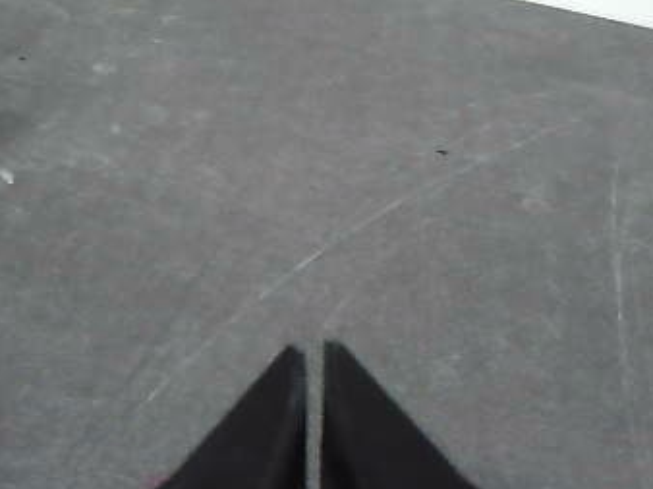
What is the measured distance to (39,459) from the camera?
0.849ft

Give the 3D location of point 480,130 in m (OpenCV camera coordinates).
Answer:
(0.087, -0.065, 0.493)

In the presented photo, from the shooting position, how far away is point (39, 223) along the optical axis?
1.127 feet

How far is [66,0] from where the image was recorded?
51.5cm

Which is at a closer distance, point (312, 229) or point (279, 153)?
point (312, 229)

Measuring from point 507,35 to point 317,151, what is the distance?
0.259 meters

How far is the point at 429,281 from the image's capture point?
36.8 cm

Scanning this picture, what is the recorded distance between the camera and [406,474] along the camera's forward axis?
88mm

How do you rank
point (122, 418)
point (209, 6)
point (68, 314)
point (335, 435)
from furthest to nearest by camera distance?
point (209, 6), point (68, 314), point (122, 418), point (335, 435)

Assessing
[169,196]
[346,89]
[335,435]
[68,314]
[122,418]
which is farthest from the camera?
[346,89]

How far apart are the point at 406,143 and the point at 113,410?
0.782ft

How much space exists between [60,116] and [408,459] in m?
0.356

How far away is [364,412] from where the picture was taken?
0.331 ft

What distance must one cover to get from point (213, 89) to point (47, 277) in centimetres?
17.8

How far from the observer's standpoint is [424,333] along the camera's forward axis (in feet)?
1.118

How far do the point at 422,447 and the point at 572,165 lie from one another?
1.362ft

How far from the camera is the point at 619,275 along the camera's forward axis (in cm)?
40.4

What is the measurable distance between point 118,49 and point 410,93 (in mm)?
171

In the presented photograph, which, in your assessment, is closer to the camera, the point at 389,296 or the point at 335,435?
the point at 335,435

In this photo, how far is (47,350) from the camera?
0.292 m

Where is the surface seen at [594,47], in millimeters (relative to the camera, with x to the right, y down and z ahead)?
(201, -148, 649)

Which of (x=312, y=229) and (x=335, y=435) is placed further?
(x=312, y=229)

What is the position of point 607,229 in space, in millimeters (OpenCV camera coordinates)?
(139, -8, 434)
